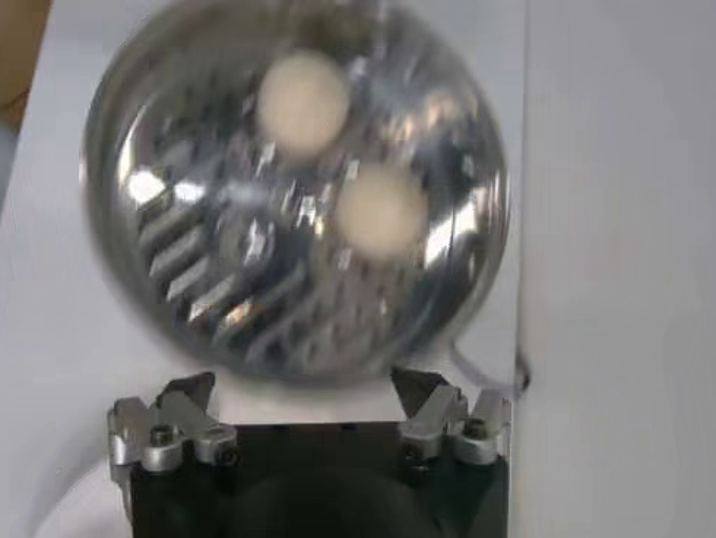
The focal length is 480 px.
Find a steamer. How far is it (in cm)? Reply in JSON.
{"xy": [158, 278], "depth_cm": 36.8}
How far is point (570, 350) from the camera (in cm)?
55.4
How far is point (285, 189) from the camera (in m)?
0.398
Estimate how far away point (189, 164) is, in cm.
38.7
